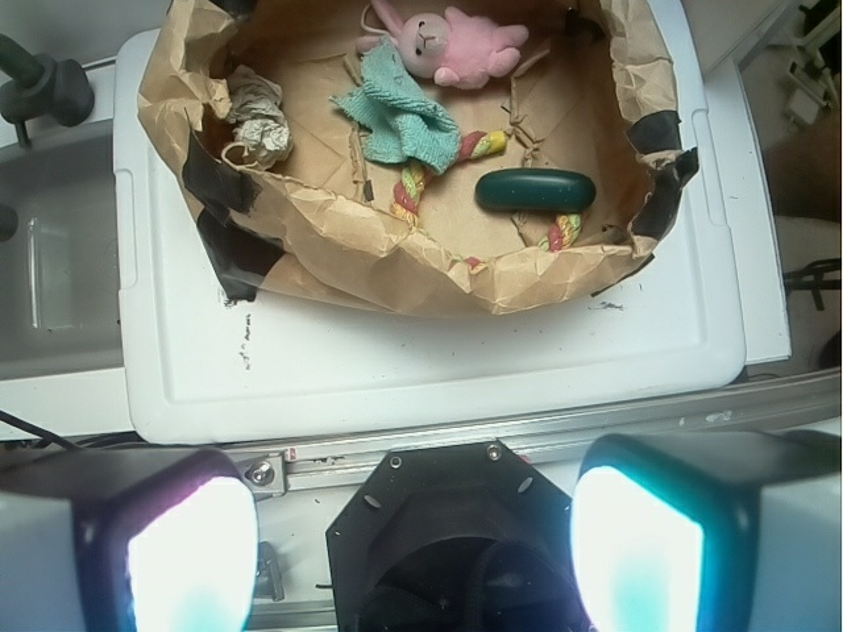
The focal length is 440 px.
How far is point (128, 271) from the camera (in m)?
0.31
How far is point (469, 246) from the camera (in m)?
0.30
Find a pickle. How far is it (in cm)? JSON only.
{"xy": [535, 188], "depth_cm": 27.5}
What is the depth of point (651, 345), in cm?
30.0
